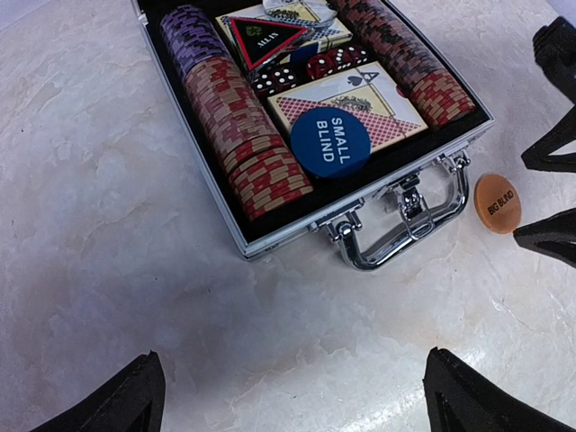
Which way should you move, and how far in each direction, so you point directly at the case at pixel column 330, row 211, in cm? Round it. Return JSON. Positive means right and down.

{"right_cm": 2, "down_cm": -2}

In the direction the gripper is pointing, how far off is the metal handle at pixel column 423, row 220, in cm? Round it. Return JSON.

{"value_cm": 10}

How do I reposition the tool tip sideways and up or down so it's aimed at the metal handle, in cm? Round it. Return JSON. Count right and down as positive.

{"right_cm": 8, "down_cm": 0}

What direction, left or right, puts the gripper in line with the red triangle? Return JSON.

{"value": "left"}

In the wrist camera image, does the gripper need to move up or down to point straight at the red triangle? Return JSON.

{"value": "up"}

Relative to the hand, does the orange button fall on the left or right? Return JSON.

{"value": "right"}

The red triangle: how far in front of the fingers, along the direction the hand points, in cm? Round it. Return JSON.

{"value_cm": 17}

